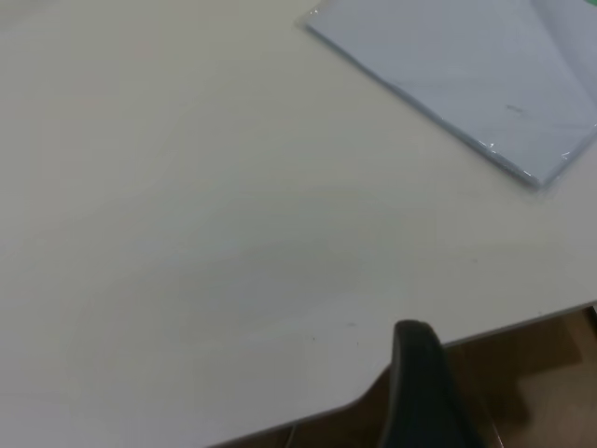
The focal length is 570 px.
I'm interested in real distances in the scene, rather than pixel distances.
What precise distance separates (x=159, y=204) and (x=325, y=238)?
0.16m

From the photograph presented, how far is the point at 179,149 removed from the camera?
1.824ft

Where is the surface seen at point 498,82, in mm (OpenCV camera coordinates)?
(197, -151, 585)

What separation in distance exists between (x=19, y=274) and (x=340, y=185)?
11.65 inches

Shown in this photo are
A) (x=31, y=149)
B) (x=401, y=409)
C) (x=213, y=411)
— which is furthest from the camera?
(x=31, y=149)

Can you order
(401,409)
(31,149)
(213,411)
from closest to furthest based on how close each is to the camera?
(401,409)
(213,411)
(31,149)

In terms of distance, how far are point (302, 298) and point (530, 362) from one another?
1.06m

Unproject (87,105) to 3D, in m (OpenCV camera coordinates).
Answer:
(-0.219, -0.127, 0.580)

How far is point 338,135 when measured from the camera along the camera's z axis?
0.56m

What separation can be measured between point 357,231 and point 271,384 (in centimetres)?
15.5

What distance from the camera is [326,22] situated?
0.62 meters

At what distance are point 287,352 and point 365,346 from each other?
0.06 metres

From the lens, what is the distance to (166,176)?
0.54 meters

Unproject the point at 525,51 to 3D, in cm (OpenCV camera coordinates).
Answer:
(23.0, -18.7, 60.2)

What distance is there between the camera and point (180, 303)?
48.9 centimetres

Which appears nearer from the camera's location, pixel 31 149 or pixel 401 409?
pixel 401 409

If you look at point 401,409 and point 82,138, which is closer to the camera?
point 401,409

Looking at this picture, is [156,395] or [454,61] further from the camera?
[454,61]

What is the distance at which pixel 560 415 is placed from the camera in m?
1.32

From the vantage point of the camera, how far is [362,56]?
0.60 metres

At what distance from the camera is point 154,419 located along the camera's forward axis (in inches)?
17.66

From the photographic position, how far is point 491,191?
1.749 feet

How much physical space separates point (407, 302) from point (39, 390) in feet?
1.00
